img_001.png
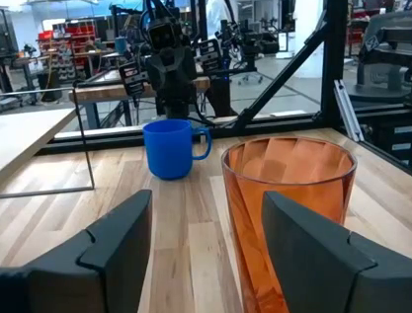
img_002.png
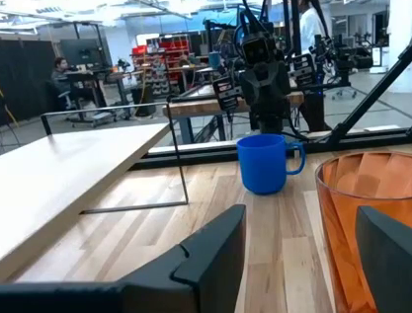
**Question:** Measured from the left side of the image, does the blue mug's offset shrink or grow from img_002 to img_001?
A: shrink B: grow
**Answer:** A

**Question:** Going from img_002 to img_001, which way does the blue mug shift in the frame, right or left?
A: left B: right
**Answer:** A

